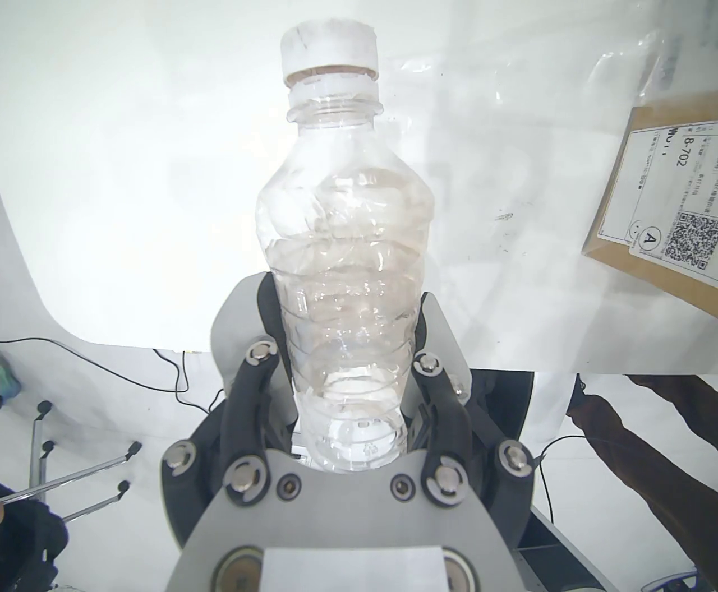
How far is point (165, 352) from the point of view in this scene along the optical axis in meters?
1.04

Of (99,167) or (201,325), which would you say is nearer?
(99,167)

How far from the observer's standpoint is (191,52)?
6.40 inches

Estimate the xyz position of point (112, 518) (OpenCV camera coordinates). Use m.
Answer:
(-1.472, 1.365, 1.497)

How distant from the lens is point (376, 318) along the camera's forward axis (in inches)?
4.03

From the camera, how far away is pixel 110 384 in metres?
1.12

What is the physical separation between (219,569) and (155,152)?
24.7 cm

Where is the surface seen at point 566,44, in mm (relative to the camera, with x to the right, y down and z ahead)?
(139, -163, 152)

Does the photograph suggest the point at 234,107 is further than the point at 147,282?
No

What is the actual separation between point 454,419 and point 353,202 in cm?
7.4

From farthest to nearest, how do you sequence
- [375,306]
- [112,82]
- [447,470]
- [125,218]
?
[125,218] > [112,82] > [375,306] > [447,470]

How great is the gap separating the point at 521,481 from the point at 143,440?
1726mm

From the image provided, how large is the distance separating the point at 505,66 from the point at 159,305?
1.091ft

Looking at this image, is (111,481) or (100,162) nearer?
(100,162)

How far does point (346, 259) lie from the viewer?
0.09 metres

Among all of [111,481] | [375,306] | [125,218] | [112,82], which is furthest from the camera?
[111,481]

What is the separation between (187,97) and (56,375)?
1.61 meters

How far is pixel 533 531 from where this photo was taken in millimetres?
523

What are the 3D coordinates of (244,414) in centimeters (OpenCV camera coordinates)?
(-3.0, 3.3, 7.5)

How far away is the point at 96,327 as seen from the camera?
0.864 feet

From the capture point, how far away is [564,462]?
1297 millimetres

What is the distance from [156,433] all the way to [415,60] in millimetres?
1656

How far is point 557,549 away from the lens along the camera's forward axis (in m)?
0.43
